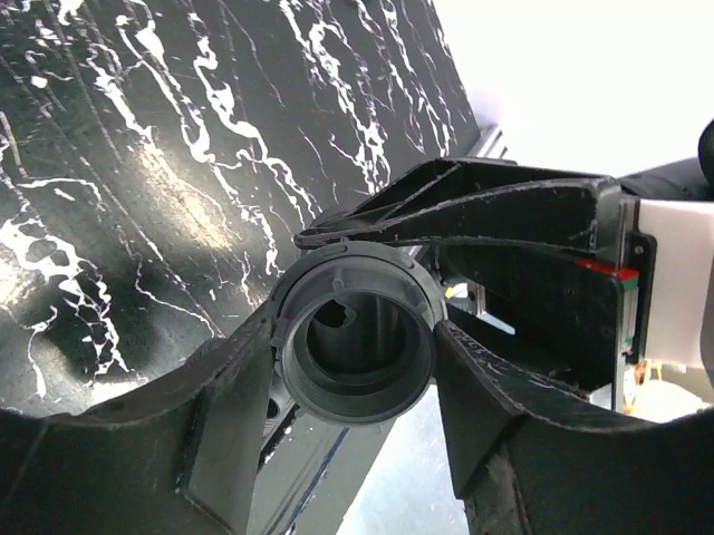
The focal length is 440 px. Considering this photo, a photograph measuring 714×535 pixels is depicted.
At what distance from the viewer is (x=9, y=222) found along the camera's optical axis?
23.4cm

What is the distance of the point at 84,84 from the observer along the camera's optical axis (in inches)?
10.38

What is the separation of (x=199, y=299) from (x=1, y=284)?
11.4cm

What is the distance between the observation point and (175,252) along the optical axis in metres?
0.304

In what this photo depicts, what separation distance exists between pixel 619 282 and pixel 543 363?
0.044 meters

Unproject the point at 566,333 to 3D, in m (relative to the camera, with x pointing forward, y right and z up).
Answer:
(0.165, 0.079, -0.024)

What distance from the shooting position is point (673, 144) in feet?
1.998

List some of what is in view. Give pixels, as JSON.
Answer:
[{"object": "ribbed ring nut", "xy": [357, 407]}]

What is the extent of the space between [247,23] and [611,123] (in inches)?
21.14

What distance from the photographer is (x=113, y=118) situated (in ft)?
0.904

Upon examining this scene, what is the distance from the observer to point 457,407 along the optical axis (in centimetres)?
11.1

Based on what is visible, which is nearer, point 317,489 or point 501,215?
point 501,215

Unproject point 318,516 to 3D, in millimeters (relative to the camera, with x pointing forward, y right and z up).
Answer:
(387, -36, -220)

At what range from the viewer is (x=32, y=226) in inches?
9.51

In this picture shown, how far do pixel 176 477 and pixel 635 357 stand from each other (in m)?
0.154

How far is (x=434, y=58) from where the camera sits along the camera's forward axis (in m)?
0.582

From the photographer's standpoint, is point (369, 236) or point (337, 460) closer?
point (369, 236)

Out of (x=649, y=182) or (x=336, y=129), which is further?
(x=336, y=129)
